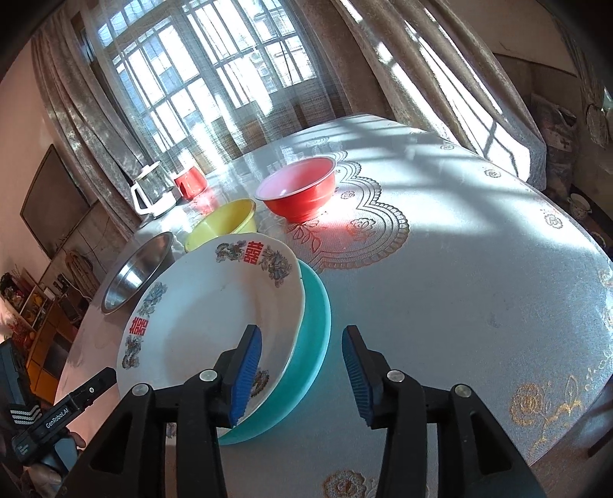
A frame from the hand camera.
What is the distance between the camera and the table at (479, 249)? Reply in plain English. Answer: From the lens, the table at (479, 249) is about 6.7 in away.
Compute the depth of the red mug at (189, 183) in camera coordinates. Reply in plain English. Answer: The photo places the red mug at (189, 183) at a depth of 24.0 in.
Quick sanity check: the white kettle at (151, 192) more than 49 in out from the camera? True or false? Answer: False.
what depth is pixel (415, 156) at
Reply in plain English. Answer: Looking through the camera, pixel (415, 156) is about 13.1 in away.
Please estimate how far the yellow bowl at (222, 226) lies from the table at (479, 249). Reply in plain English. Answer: As the crow flies, the yellow bowl at (222, 226) to the table at (479, 249) is 13.6 in.
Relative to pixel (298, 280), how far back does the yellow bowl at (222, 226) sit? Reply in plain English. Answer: The depth offset of the yellow bowl at (222, 226) relative to pixel (298, 280) is 7.9 in.
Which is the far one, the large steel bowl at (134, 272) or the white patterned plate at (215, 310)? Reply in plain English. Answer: Of the large steel bowl at (134, 272) and the white patterned plate at (215, 310), the more remote from the camera is the large steel bowl.
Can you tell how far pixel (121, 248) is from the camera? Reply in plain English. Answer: The camera is separated from pixel (121, 248) by 53.4 in.
